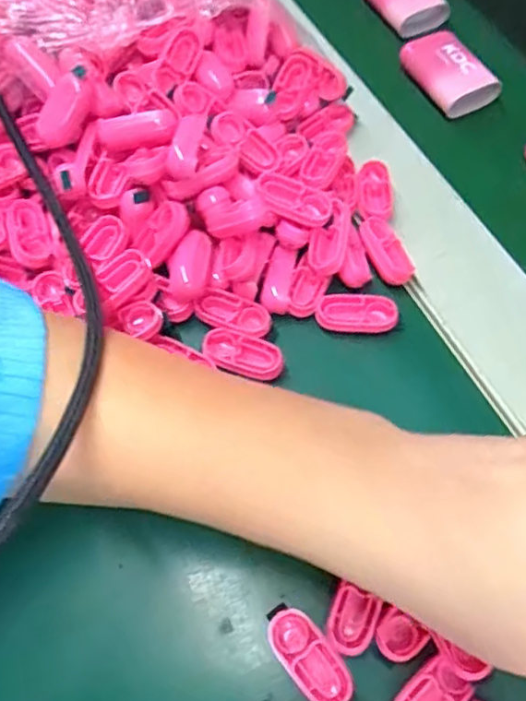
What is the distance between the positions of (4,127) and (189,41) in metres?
0.091

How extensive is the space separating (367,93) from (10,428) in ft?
0.775

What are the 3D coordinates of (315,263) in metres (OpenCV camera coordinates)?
(0.023, -0.038, 0.273)

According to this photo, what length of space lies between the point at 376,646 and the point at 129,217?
19.1cm

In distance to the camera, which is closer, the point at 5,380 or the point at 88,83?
the point at 5,380

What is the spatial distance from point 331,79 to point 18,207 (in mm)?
162

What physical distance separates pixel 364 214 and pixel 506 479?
0.513 feet

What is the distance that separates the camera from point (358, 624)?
21.7cm

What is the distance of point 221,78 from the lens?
0.296 m

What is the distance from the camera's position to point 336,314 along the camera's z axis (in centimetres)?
27.0

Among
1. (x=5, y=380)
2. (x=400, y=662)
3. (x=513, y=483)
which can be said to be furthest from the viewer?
(x=400, y=662)

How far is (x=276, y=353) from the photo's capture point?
0.860 feet

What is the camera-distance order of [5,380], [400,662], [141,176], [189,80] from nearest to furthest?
1. [5,380]
2. [400,662]
3. [141,176]
4. [189,80]

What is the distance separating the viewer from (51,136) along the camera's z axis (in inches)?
11.06

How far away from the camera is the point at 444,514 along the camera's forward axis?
161 mm

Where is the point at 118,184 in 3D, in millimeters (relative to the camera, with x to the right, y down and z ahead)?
(-61, -71, 271)

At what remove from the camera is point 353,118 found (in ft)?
1.054

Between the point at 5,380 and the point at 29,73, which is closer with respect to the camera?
the point at 5,380

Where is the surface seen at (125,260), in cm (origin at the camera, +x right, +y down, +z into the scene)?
(-5.5, -3.6, 25.8)

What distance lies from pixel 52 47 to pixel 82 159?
4.7 centimetres

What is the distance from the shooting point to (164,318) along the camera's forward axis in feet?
0.877

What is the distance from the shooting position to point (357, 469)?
6.79 inches

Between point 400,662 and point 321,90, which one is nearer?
point 400,662
